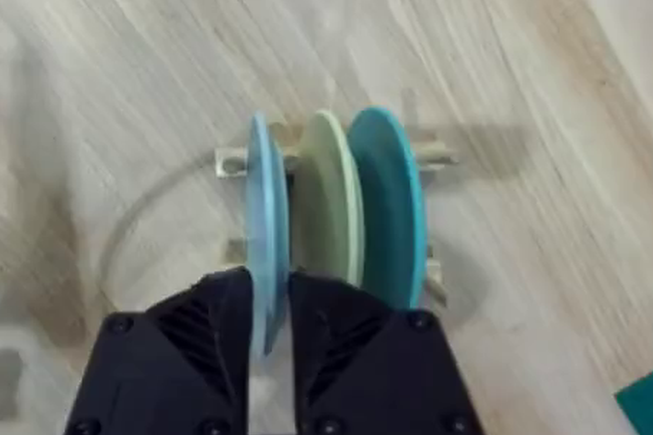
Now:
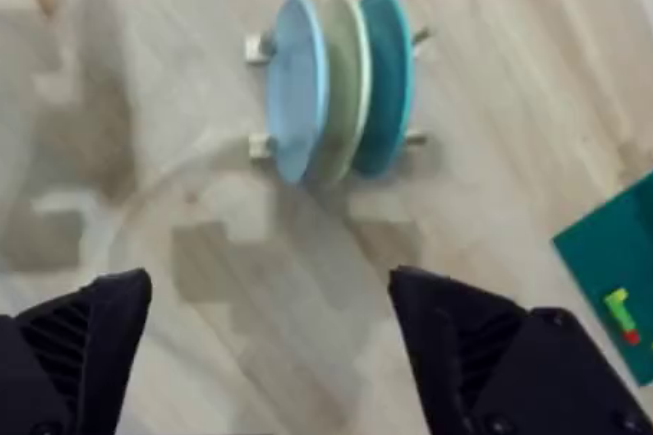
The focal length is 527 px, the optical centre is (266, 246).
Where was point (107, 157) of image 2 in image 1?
[48, 287]
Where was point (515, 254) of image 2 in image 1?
[567, 412]
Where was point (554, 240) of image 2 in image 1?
[618, 396]
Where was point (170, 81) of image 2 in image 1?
[124, 197]
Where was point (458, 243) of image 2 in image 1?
[491, 396]
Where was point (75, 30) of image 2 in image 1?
[8, 137]
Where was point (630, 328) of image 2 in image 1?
out of view
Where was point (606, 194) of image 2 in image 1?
out of view
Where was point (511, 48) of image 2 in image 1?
[563, 154]
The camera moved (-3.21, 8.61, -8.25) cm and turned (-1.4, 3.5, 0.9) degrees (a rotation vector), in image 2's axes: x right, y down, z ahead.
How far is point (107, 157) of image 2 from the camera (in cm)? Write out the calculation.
Match in image 1: (48, 287)
Lens distortion: small
With the camera's turn undone = (48, 287) rotated by (1.4, -3.5, -0.9) degrees = (10, 279)
Disparity in y = 279 − 157 = 122 px
Pixels from centre = 279 − 246 = 33 px
Depth = (focal length × move down − pixels from centre × move ahead) ÷ disparity = (527 × 8.61 − 33 × (-8.25)) ÷ 122 = (4537.47 − (-272.25)) ÷ 122 = 4809.72 ÷ 122 = 39.4 cm
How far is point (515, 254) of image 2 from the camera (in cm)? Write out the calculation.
Match in image 1: (567, 412)
Lens distortion: small
With the camera's turn undone = (567, 412) rotated by (1.4, -3.5, -0.9) degrees = (526, 389)
Disparity in y = 389 − 254 = 135 px
Pixels from centre = 389 − 246 = 143 px
Depth = (focal length × move down − pixels from centre × move ahead) ÷ disparity = (527 × 8.61 − 143 × (-8.25)) ÷ 135 = (4537.47 − (-1179.75)) ÷ 135 = 5717.22 ÷ 135 = 42.3 cm
